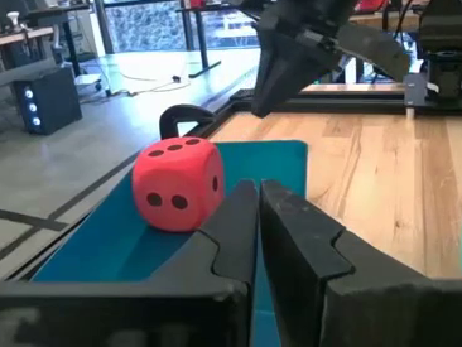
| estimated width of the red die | 9.7 cm. |
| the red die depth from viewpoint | 40.3 cm. |
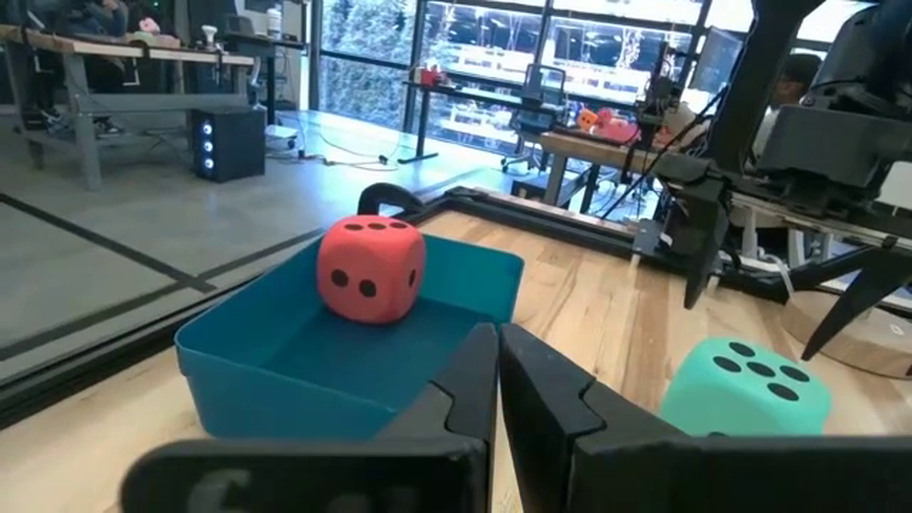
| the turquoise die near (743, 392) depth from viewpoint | 27.8 cm. |
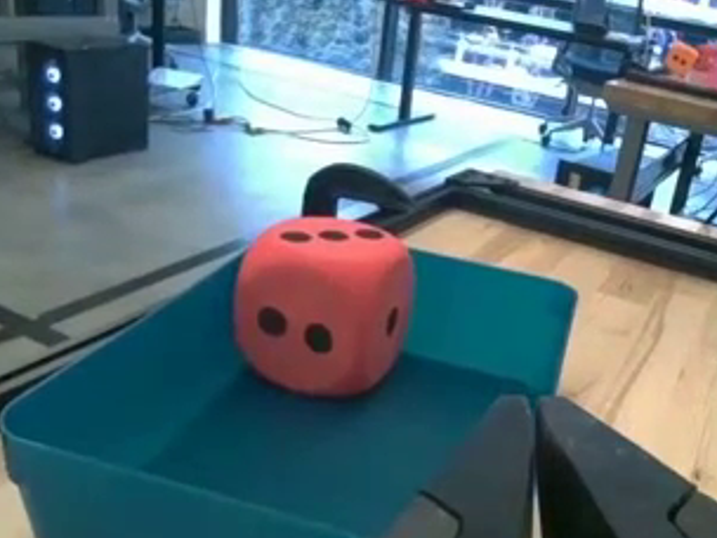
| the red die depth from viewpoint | 39.2 cm. |
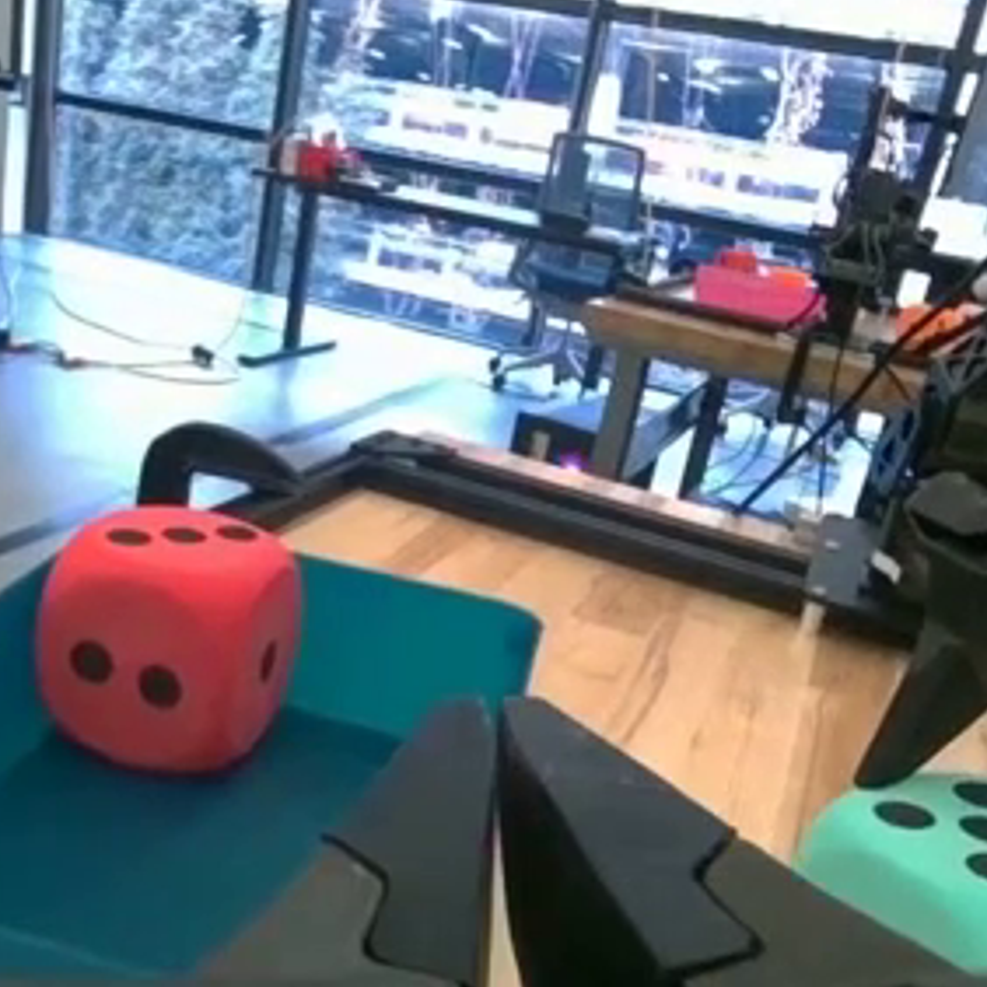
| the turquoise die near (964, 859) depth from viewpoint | 30.1 cm. |
